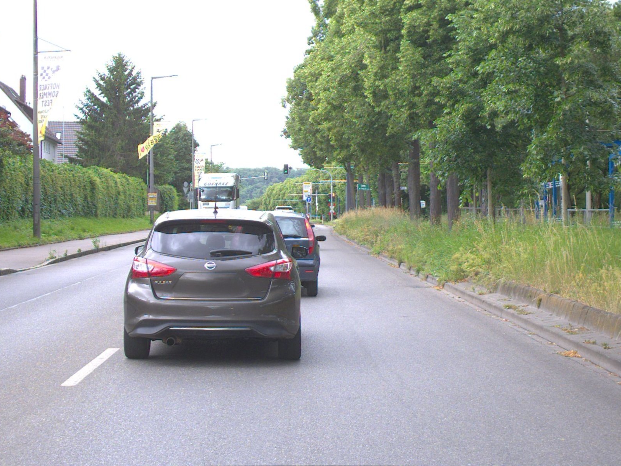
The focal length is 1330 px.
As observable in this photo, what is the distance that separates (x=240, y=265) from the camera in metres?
12.6

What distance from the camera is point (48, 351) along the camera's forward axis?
46.9ft

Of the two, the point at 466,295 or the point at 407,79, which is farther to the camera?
the point at 407,79

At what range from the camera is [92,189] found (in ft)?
244

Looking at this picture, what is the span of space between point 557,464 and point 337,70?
5417 cm

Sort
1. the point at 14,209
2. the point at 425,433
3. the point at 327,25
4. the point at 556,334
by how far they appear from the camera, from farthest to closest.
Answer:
the point at 327,25 → the point at 14,209 → the point at 556,334 → the point at 425,433

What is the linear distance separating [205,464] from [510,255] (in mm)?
16132

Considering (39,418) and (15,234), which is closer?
(39,418)

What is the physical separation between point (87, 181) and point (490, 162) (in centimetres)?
4309

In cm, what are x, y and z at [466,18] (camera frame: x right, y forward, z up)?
(405, 3445, 553)

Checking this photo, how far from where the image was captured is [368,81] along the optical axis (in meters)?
50.6

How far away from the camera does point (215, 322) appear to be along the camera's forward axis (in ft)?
40.8

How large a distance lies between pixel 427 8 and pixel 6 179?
18.7m

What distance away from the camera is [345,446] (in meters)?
8.69

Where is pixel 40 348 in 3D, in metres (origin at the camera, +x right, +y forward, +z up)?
(-2.99, 14.73, -1.27)

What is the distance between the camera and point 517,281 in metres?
21.9

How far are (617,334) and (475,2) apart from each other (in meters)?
26.0

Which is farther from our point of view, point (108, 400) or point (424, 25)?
point (424, 25)

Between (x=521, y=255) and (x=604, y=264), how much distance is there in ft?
14.1

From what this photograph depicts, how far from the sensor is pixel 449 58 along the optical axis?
41297 mm

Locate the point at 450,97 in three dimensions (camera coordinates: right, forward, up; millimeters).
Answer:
(4201, 39909, 4046)

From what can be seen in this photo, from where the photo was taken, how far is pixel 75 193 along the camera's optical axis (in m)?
69.2

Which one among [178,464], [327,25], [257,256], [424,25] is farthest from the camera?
[327,25]
